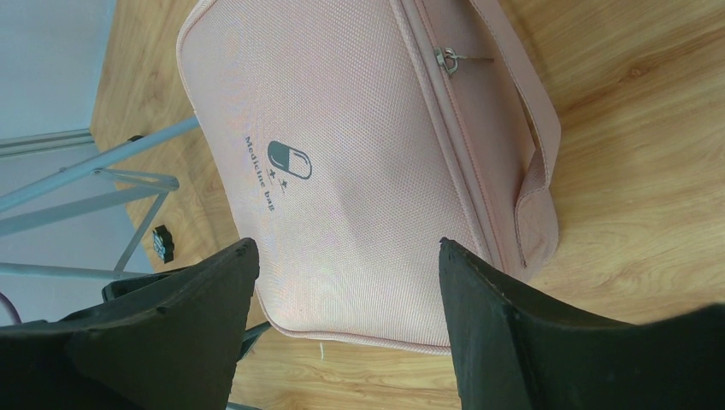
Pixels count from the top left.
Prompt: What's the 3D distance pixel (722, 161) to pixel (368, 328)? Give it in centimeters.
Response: 19.7

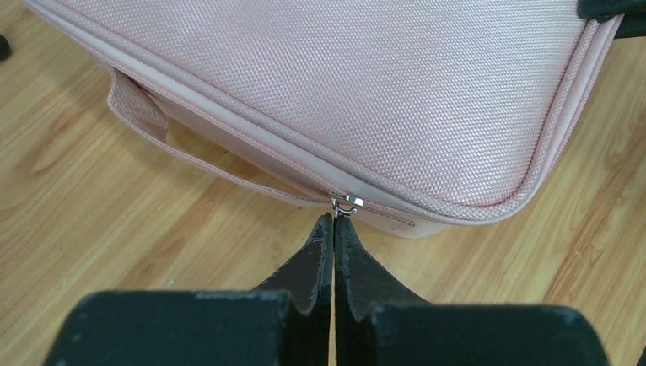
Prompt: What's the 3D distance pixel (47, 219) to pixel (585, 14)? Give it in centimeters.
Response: 30.3

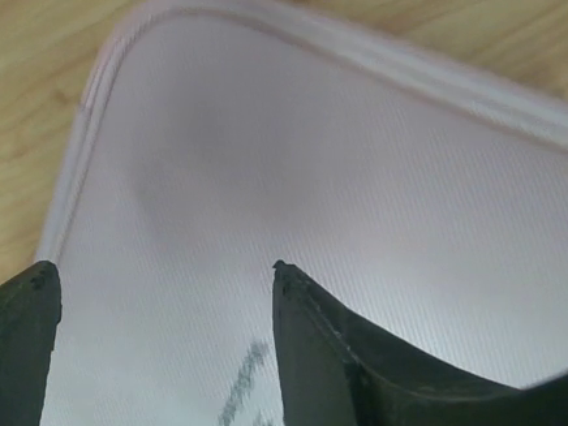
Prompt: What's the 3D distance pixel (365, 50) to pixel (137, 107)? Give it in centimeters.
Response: 11.1

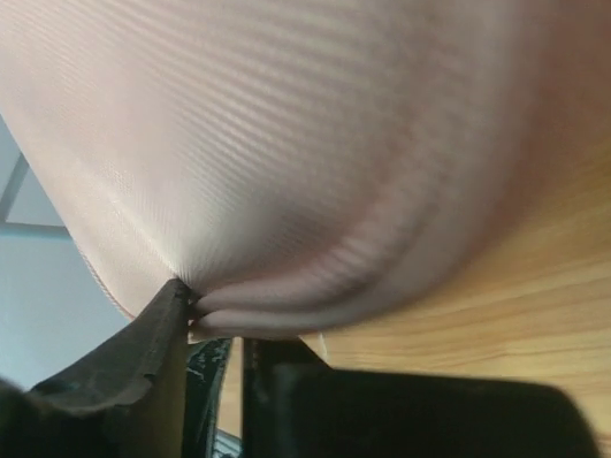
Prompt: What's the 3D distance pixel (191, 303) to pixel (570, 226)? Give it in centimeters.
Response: 10.0

